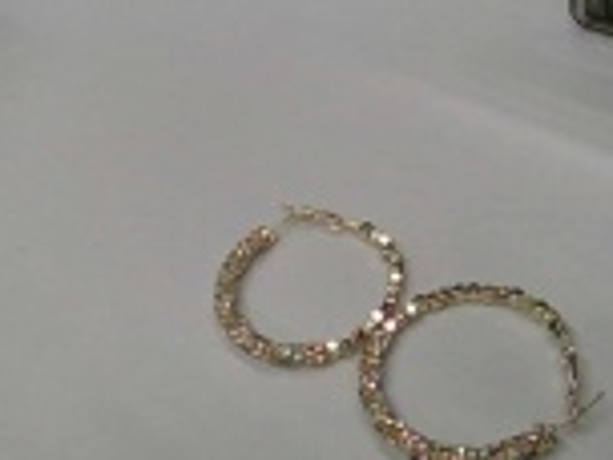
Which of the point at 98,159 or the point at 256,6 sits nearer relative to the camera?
the point at 98,159

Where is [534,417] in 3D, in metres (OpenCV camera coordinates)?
(0.042, 0.035, 0.166)

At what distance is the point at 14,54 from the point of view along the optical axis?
0.303 metres

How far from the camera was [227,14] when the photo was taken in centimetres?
28.7

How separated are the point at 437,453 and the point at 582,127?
0.093 metres

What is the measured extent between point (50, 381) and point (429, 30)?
0.471 ft

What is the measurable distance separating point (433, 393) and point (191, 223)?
8.0cm

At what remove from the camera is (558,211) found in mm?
198

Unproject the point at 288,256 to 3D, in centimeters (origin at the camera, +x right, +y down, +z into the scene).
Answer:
(-0.5, 0.6, 20.8)

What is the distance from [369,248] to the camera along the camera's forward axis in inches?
8.01

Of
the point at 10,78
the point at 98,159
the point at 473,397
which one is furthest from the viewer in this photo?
the point at 10,78

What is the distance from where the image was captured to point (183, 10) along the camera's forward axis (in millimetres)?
297

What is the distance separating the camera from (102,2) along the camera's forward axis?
1.028 feet

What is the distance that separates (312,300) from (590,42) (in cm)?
10.5

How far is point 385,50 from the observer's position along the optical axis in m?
0.254

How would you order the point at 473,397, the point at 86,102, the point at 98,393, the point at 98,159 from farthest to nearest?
the point at 86,102, the point at 98,159, the point at 98,393, the point at 473,397

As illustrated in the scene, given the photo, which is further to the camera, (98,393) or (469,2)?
(469,2)

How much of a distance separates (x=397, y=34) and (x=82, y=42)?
0.112 metres

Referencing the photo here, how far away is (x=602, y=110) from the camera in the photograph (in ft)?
0.708

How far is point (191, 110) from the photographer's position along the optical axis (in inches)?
10.07

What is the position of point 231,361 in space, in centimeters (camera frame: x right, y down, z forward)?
(-1.7, 2.8, 19.1)

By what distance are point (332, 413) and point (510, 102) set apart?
0.097 metres

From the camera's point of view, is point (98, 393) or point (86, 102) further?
point (86, 102)
